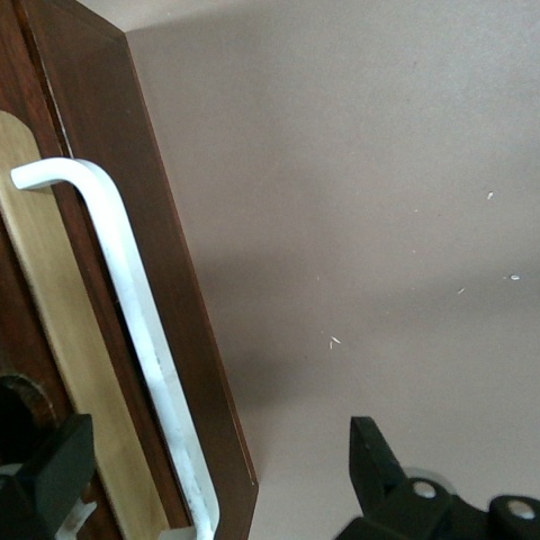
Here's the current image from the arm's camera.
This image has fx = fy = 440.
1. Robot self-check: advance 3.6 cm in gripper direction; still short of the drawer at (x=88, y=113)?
Yes.
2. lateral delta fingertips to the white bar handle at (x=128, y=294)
Left 3.1 cm.
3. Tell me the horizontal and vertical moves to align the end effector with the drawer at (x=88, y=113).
Left 6.9 cm and up 13.7 cm.
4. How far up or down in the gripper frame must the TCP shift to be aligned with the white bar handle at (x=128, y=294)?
Up 5.6 cm.
